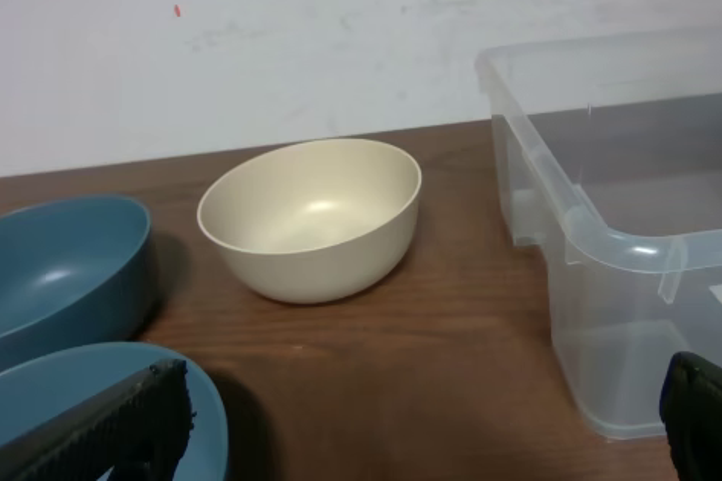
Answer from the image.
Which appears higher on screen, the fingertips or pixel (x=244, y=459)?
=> the fingertips
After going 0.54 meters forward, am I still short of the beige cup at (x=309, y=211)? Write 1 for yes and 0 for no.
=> 0
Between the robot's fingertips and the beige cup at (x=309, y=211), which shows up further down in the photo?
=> the robot's fingertips
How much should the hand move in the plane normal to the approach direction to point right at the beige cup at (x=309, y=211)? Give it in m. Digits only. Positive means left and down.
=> [0.092, 0.120]
